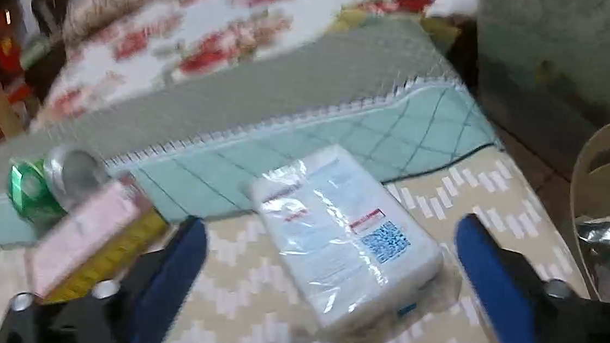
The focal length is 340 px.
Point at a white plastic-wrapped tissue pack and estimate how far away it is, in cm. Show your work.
Location: (347, 241)
Edges: (283, 266), (401, 205)
Size in pixels = √((401 - 283)² + (266 - 205)²) = 133 px
True size ≈ 6.2 cm
Distance = focal length · true size / size in pixels = 340 · 6.2 / 133 = 15.8 cm
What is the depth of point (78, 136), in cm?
33.5
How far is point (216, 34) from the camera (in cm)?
65.8
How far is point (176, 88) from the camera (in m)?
0.37
